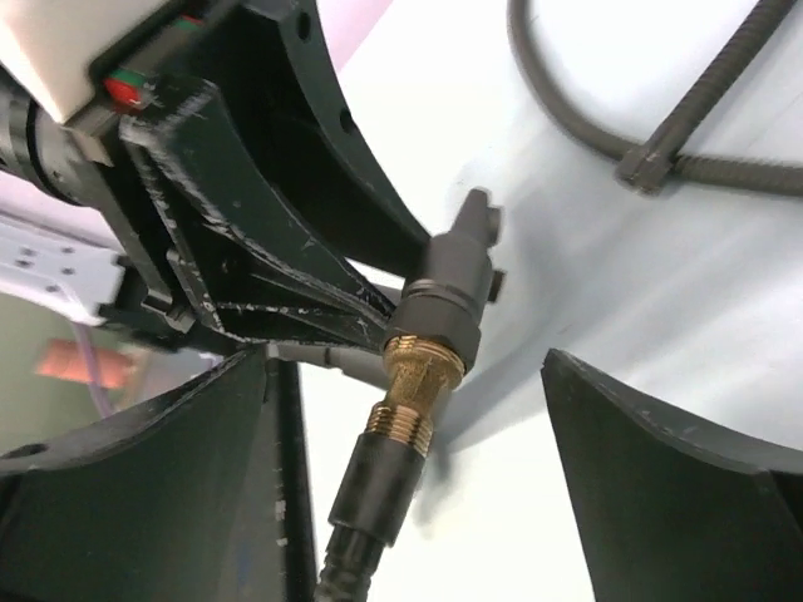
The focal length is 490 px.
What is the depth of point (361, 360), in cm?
23.6
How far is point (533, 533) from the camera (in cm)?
23.5
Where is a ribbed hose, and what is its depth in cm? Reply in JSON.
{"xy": [779, 178], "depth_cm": 19.6}
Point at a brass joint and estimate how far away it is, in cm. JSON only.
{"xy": [424, 369], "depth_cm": 15.2}
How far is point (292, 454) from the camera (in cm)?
40.5
